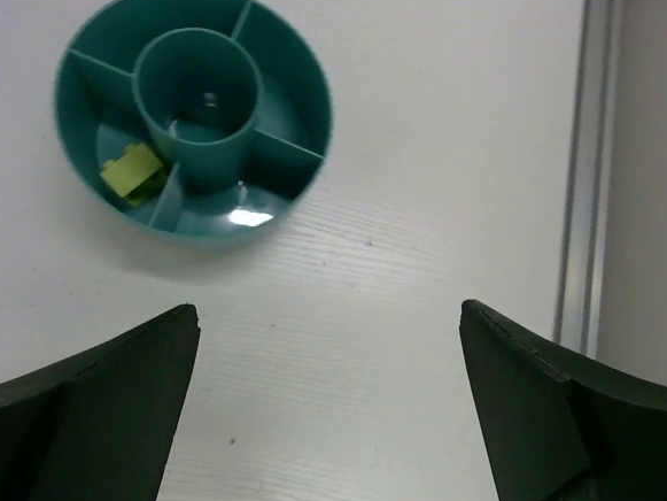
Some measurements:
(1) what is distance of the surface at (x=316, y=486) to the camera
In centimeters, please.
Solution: 32.9
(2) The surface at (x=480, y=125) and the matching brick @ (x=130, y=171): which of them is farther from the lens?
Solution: surface at (x=480, y=125)
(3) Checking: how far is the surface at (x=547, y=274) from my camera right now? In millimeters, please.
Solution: 399
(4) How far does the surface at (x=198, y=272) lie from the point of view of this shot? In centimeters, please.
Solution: 32.9
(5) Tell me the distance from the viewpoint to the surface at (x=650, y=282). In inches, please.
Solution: 15.5
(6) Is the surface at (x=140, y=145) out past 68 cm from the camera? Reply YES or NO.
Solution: NO
